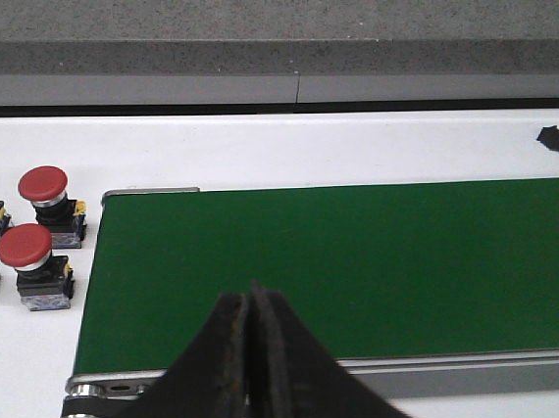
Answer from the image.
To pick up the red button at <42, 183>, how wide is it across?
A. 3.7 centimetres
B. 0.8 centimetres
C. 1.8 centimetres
A
